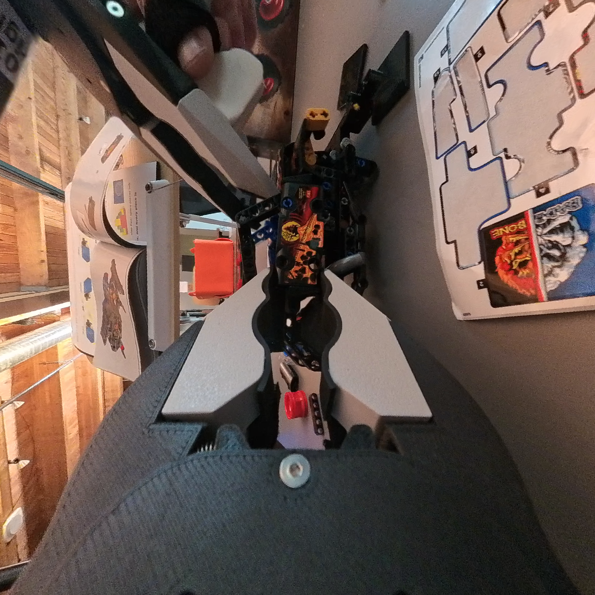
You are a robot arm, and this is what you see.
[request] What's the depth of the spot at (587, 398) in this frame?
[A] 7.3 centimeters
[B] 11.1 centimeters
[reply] A
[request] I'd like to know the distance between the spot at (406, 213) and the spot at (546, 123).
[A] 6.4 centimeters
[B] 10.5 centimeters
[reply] A
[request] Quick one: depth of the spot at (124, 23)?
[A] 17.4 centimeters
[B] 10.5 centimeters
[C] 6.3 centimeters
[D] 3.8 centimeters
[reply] B
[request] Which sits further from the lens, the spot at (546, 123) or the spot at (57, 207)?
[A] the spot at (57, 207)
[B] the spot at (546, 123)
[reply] A
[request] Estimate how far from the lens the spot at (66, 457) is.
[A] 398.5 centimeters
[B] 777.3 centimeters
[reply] A
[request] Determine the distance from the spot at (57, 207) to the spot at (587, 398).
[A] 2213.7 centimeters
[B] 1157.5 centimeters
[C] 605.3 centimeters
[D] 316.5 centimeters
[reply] C
